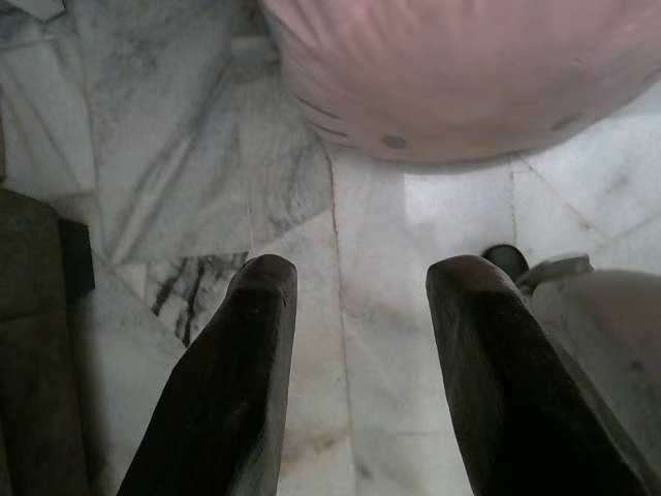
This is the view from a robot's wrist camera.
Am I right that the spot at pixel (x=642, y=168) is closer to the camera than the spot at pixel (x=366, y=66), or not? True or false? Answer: false
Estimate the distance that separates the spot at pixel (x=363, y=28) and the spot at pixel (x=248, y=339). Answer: approximately 32.4 cm
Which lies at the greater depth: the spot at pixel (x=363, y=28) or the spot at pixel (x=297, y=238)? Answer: the spot at pixel (x=297, y=238)
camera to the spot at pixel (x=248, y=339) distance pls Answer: approximately 6.5 cm
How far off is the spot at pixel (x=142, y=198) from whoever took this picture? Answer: approximately 71.0 cm
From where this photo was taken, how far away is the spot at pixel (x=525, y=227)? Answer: approximately 57.1 cm
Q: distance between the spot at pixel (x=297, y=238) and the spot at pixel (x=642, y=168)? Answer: approximately 47.5 cm
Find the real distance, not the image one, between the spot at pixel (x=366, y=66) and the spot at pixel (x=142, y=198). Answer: approximately 50.5 cm
